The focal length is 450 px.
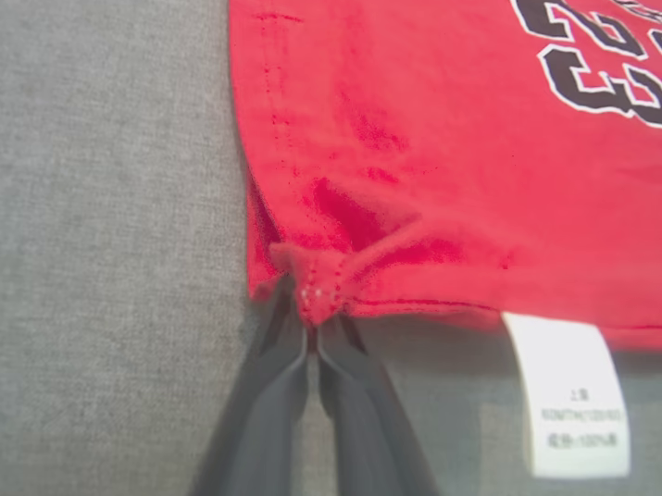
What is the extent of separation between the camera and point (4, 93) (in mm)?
134

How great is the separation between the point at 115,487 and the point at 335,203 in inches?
3.72

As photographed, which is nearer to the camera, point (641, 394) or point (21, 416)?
point (21, 416)

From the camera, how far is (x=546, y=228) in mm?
166

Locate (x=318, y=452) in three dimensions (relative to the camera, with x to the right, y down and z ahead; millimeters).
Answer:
(-3, 55, 120)

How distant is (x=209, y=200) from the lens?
0.449ft

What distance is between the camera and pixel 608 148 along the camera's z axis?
0.643 ft

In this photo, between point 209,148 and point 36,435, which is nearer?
point 36,435

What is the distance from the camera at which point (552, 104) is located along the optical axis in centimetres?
20.0

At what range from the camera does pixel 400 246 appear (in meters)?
0.13

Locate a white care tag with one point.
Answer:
(575,394)

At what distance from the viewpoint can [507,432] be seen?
13.9 centimetres

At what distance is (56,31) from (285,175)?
94mm

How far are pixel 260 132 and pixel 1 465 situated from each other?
0.11 meters

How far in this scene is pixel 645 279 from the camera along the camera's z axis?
0.15m

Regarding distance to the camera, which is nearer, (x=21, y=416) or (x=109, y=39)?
(x=21, y=416)

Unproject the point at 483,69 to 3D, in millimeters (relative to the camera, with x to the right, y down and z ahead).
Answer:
(66, -77, 199)

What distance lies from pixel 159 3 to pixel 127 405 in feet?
0.47
